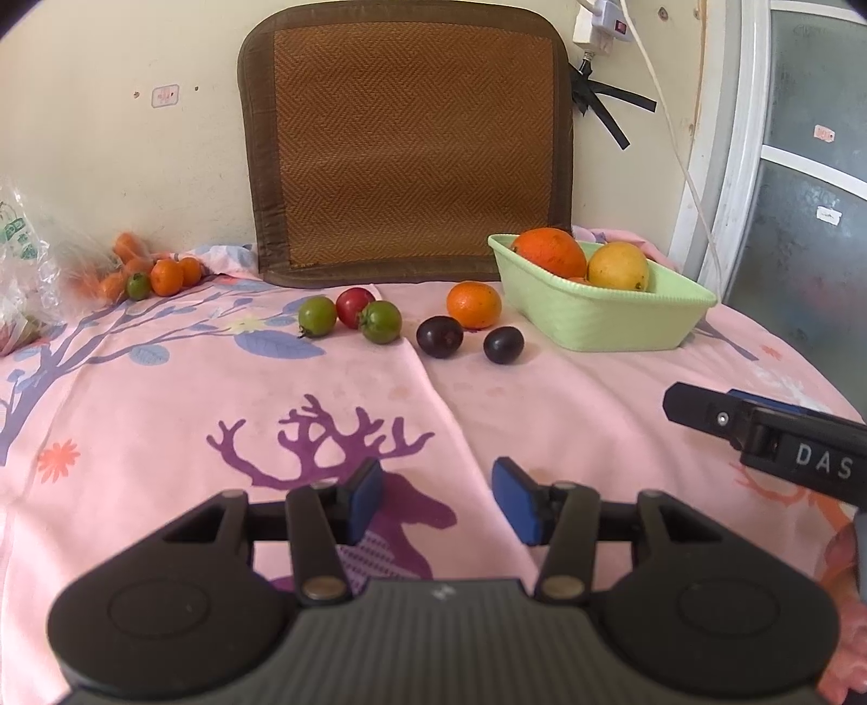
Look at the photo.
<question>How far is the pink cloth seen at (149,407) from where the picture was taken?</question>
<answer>18.3 centimeters</answer>
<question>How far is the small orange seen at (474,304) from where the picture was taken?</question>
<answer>28.6 centimeters</answer>
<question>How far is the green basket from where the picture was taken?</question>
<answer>26.0 centimeters</answer>
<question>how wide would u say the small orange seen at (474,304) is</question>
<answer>4.0 centimeters</answer>
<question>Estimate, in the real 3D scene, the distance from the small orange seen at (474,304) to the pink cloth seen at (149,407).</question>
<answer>22.5 centimeters</answer>
